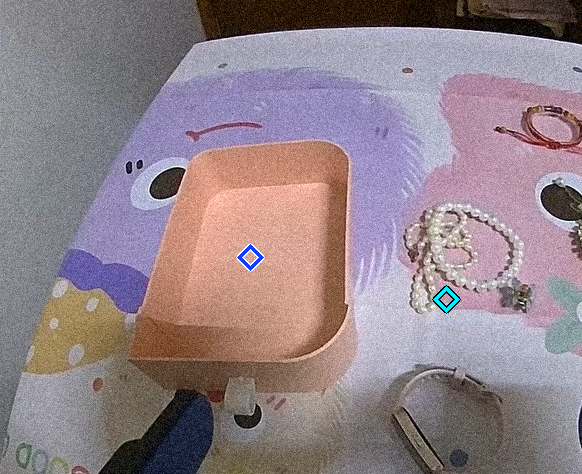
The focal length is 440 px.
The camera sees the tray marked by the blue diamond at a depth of 12.8 inches.
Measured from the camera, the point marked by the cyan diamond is 10.8 inches away.
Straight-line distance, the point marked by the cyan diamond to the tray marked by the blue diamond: 5.7 inches.
